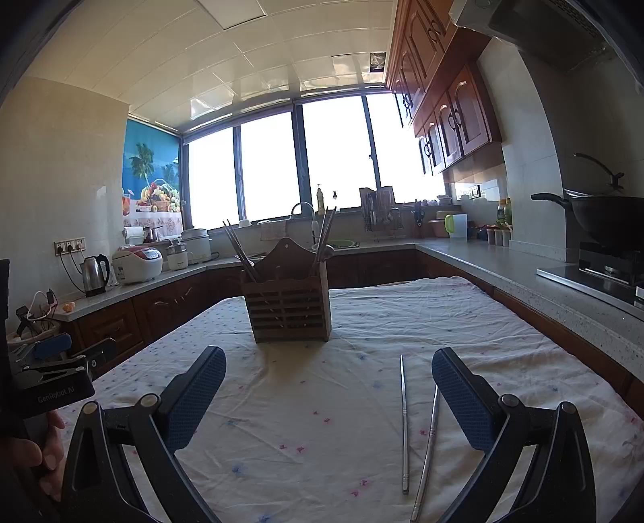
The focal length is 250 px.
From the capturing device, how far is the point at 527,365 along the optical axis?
0.234 m

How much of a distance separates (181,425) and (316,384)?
0.259 meters

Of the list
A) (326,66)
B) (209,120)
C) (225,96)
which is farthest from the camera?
(209,120)

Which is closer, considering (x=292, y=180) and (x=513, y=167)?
(x=513, y=167)

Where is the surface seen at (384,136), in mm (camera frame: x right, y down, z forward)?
(534, -1302, 2010)

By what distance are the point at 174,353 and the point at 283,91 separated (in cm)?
241.9

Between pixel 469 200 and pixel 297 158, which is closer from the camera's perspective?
pixel 469 200

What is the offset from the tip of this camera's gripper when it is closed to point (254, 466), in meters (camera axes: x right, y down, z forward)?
(-0.067, 0.135, 0.039)

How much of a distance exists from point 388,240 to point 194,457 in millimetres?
1742

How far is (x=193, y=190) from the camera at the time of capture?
2337mm

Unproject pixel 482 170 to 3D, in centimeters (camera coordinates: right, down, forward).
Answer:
(104.7, -71.2, 132.0)

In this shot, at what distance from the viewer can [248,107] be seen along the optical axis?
6.708 ft

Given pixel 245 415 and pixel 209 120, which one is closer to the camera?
pixel 245 415

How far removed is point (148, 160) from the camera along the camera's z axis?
170.4cm

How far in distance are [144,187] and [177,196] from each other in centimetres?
52.2

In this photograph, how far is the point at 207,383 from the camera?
8.6cm

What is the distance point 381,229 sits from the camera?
181.6 centimetres

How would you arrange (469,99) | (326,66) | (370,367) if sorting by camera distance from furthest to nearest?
(326,66)
(469,99)
(370,367)

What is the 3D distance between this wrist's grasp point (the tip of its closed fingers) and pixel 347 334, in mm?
326

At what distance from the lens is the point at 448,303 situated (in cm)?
51.9

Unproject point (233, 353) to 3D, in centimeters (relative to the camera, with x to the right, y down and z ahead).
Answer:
(-16.6, 13.8, 40.3)

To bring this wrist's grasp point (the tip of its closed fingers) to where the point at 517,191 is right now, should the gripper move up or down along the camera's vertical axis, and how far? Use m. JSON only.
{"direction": "up", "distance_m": 0.371}

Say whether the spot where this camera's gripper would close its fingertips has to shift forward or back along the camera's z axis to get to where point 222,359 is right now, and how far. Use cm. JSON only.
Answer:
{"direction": "back", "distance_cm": 2.8}

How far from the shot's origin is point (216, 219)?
2.367m

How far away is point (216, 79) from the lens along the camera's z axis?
1378 mm

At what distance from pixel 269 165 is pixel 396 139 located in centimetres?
124.7

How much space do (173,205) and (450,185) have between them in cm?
273.1
